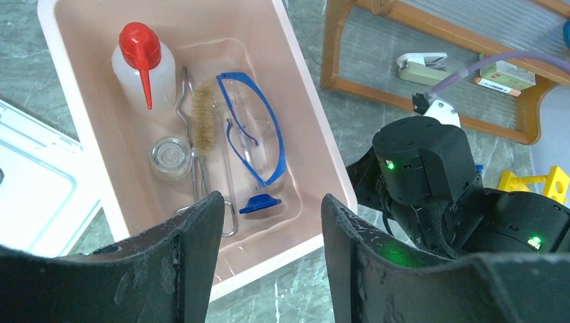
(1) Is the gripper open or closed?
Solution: The gripper is open.
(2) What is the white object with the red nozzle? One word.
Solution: Bottle
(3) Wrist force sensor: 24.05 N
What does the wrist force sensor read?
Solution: The wrist force sensor reads 24.05 N.
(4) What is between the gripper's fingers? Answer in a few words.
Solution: Nothing is being held
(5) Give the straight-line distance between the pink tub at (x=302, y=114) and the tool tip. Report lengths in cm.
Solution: 18.9
